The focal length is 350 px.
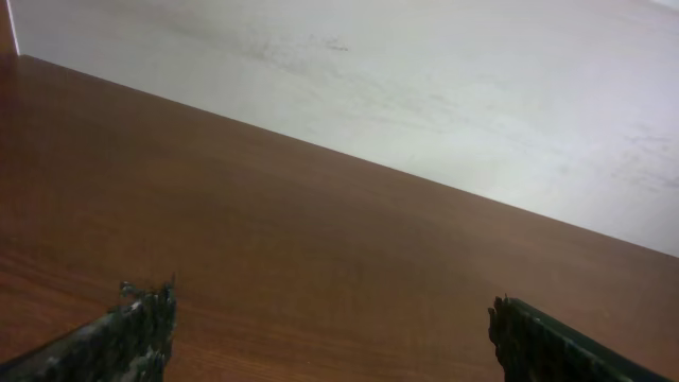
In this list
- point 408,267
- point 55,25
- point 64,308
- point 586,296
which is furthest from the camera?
point 55,25

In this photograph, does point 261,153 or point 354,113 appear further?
point 354,113

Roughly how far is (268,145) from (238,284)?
1.002ft

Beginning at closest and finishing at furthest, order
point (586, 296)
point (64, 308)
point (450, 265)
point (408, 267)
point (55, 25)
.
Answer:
1. point (64, 308)
2. point (408, 267)
3. point (450, 265)
4. point (586, 296)
5. point (55, 25)

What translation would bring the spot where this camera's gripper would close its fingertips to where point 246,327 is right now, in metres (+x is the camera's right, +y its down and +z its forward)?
(-0.075, 0.076, 0.182)

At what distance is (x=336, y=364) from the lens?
0.27 meters

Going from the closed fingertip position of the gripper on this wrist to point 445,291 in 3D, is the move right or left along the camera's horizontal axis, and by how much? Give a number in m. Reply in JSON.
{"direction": "right", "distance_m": 0.119}

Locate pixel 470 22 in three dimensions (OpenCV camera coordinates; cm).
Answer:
(19.5, -25.3, 51.3)

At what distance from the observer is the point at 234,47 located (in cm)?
55.5

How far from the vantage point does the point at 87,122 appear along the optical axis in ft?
1.53

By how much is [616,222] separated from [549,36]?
0.39 meters

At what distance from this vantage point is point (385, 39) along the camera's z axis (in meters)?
0.53

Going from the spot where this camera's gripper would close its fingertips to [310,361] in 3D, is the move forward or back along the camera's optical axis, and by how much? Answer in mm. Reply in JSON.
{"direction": "forward", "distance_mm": 174}

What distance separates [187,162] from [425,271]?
336 millimetres

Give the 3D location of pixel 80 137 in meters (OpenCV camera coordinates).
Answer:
(-0.329, -0.069, 0.432)

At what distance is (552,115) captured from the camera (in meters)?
0.57

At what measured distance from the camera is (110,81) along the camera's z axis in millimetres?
597

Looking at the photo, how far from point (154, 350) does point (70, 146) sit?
429mm

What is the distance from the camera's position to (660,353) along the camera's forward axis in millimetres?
409

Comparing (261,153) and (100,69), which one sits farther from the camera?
(100,69)

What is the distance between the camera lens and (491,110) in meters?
0.57

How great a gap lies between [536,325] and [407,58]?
527 mm

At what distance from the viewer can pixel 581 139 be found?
584mm

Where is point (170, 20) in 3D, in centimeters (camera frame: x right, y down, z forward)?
(-27.0, -27.2, 54.2)

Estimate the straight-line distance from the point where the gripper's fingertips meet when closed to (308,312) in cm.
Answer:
22.7

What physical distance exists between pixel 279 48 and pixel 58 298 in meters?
0.44

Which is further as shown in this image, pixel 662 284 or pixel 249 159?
pixel 662 284
